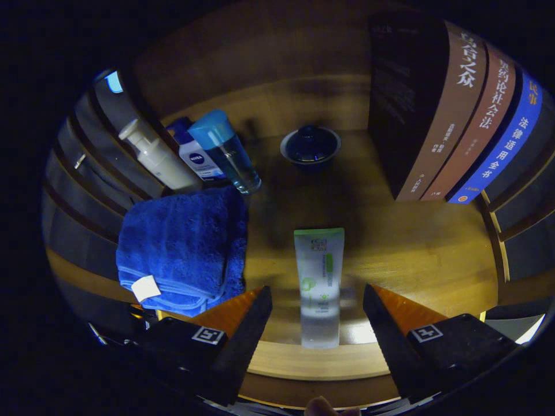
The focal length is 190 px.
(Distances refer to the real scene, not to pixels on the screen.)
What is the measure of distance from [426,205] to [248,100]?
0.991 feet

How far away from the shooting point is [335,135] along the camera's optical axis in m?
0.22

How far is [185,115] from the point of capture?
0.26 m

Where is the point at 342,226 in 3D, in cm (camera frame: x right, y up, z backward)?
(7.3, -2.4, -20.5)

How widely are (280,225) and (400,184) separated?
0.15 meters

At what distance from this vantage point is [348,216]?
0.21 m

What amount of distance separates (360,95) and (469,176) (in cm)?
19.1

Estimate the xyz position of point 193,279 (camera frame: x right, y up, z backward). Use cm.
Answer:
(-8.5, -7.6, -15.9)

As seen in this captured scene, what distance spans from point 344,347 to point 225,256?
170 mm

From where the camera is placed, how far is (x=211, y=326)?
8.1 cm

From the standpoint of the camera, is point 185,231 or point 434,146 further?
point 185,231

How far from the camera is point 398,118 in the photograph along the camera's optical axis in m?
0.14

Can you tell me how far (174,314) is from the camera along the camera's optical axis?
20.2 cm

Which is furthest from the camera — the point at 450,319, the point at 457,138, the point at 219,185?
the point at 219,185

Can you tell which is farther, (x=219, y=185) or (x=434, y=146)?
(x=219, y=185)

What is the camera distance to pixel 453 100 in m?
0.06

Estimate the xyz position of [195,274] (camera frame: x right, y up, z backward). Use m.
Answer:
(-0.083, -0.071, -0.161)

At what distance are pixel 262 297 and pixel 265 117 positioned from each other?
0.28 m

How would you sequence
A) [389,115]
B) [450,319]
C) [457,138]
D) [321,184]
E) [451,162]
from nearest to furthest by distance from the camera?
[450,319], [457,138], [451,162], [389,115], [321,184]

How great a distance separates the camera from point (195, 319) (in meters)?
0.09

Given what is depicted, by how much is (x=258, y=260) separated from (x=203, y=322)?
0.13 meters

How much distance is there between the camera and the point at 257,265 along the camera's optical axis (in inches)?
8.31

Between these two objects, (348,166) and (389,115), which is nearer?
(389,115)
